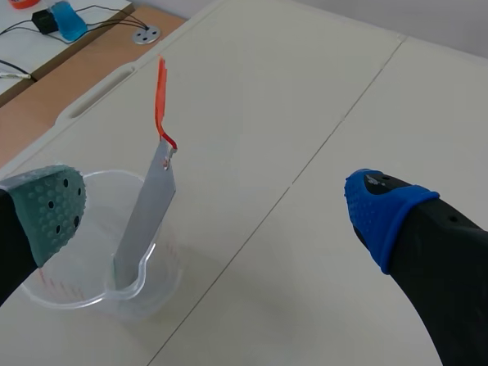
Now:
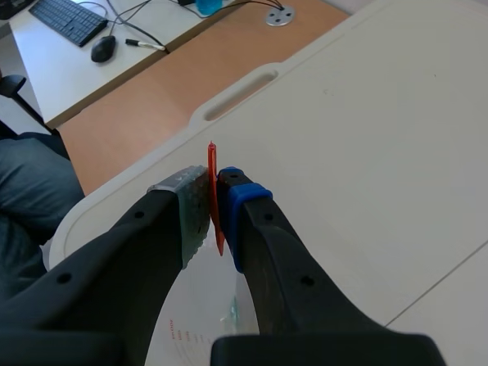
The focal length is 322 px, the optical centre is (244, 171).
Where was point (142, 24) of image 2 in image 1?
[0, 55]
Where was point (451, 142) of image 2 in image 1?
[277, 97]
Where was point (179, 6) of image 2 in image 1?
[41, 35]
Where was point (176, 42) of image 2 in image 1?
[43, 70]
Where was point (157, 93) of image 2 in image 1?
[29, 121]
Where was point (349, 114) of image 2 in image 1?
[198, 90]
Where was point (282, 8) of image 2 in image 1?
[148, 28]
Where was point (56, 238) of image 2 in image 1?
out of view
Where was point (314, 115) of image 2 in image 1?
[169, 96]
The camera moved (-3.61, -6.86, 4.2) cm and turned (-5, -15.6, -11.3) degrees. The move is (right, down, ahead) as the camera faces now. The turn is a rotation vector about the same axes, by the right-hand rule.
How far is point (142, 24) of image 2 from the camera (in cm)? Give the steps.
Same point in image 1: (0, 55)
Lens distortion: small
Corrected for the turn = (0, 55) rotated by (5, 15.6, 11.3) degrees = (136, 7)
Shift in y = 7 - 24 = -17 px
Pixels from centre = 7 - 171 = -164 px
Depth = (focal length * move down - pixels from centre * move ahead) / shift = (322 * (-6.86) - (-164) * 4.2) / (-17) = (-2208.92 - (-688.8)) / (-17) = -1520.12 / (-17) = 89.4 cm
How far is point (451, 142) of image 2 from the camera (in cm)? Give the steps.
Same point in image 1: (277, 97)
Lens distortion: small
Corrected for the turn = (277, 97) rotated by (5, 15.6, 11.3) degrees = (391, 78)
Shift in y = 78 - 142 = -64 px
Pixels from centre = 78 - 171 = -93 px
Depth = (focal length * move down - pixels from centre * move ahead) / shift = (322 * (-6.86) - (-93) * 4.2) / (-64) = (-2208.92 - (-390.6)) / (-64) = -1818.32 / (-64) = 28.4 cm
